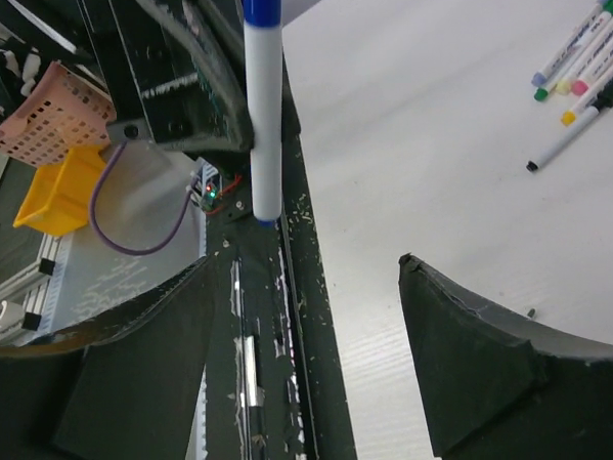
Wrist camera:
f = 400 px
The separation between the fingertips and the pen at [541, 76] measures 34 cm.
